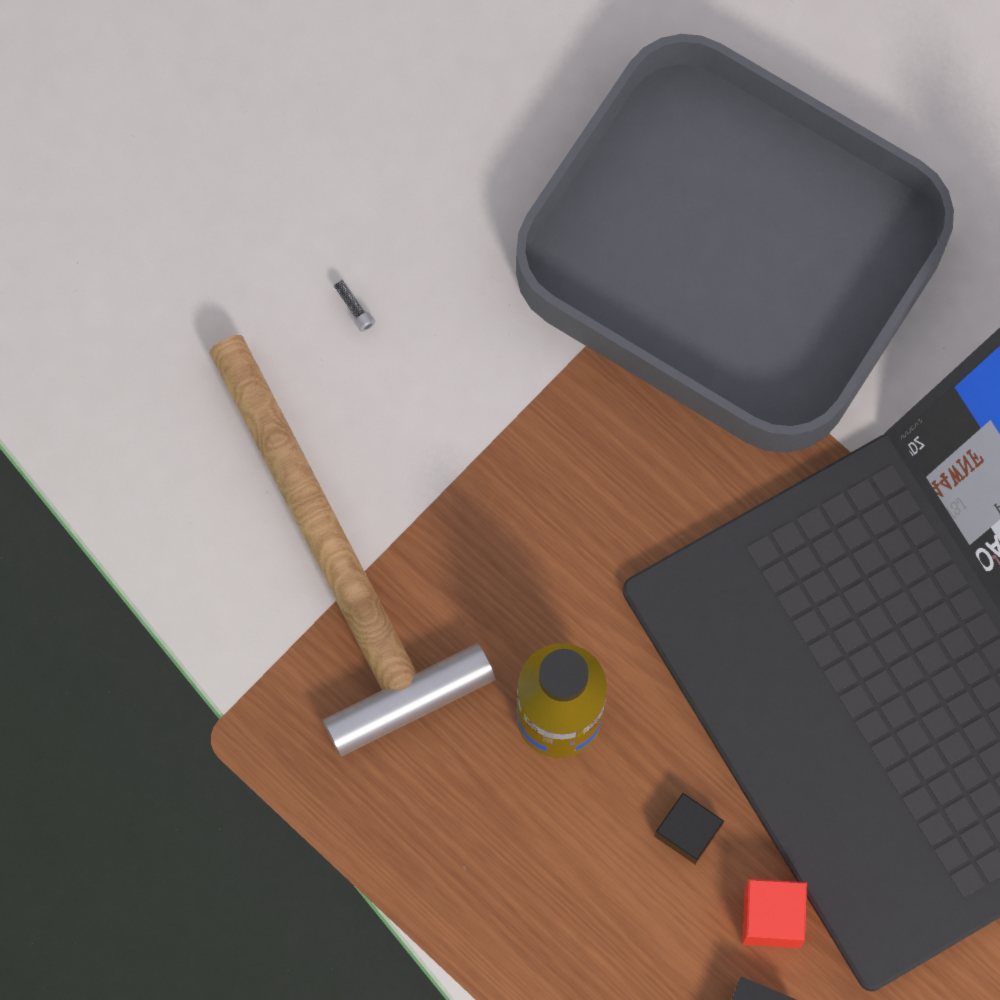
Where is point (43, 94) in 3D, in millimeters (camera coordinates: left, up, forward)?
(307, 273, 2298)

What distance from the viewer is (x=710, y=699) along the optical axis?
2175mm

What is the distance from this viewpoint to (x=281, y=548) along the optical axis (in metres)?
2.213

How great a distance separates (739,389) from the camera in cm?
224.1

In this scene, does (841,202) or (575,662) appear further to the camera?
(841,202)

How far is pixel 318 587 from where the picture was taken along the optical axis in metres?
2.206

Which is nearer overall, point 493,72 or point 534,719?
point 534,719

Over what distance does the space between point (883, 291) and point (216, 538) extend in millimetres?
470

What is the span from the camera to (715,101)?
7.532 ft

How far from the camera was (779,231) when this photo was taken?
2.271m

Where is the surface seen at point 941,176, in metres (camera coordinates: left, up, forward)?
(-0.296, 0.217, 2.286)

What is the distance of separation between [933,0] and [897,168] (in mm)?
136

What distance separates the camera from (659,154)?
228.5 cm

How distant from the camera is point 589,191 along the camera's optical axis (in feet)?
7.473

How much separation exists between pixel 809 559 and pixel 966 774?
170mm

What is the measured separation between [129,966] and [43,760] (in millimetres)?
190
